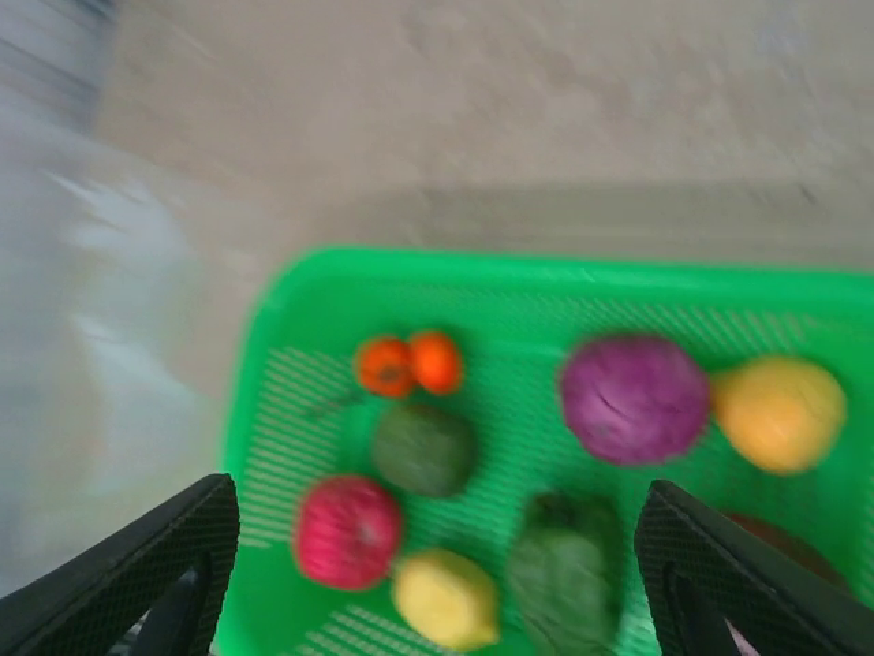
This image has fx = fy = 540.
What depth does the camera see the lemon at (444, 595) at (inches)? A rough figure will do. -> 12
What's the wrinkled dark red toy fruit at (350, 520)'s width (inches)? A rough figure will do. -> 3
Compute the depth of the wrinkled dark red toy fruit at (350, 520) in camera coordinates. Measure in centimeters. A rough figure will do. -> 34
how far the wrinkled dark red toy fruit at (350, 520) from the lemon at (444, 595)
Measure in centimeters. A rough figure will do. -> 7
